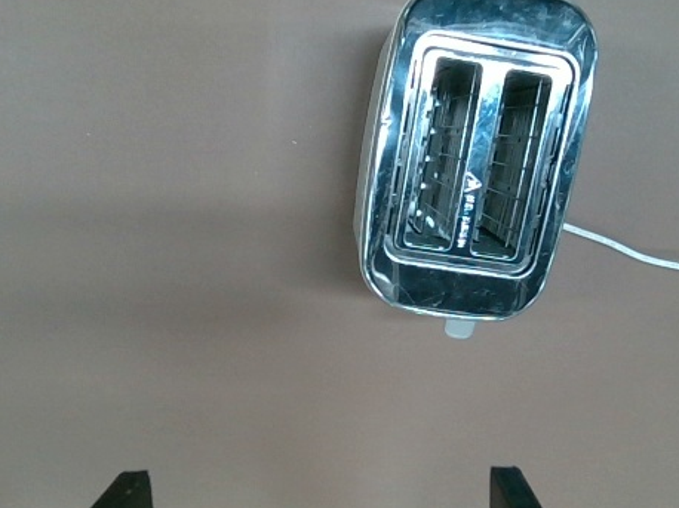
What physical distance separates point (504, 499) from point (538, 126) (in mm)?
355

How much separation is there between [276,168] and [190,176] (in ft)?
0.29

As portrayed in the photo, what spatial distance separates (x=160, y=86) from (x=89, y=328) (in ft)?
0.89

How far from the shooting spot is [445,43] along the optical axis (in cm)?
40.4

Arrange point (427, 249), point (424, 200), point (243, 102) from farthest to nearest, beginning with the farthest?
1. point (243, 102)
2. point (424, 200)
3. point (427, 249)

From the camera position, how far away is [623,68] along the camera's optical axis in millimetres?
581

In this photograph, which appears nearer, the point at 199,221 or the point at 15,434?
the point at 199,221

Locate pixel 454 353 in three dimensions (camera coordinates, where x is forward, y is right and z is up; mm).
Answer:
(646, 131, -113)

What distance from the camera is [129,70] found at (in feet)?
1.90

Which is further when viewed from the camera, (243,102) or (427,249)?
(243,102)

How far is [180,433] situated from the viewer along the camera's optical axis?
665mm

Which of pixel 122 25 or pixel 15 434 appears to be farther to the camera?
pixel 15 434

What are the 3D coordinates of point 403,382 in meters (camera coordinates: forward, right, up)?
(0.653, 0.074, -0.148)

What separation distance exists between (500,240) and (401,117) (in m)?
0.15

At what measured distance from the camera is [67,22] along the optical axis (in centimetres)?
57.1

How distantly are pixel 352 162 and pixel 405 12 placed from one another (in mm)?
211

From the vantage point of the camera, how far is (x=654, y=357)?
64.8cm

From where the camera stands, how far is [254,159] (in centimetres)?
60.0

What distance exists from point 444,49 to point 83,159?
0.39 metres

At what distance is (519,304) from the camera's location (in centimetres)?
44.5

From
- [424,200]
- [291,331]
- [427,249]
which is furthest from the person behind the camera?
[291,331]

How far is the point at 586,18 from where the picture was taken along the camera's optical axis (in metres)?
0.40

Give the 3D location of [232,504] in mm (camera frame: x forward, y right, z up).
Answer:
(685, -129, -302)
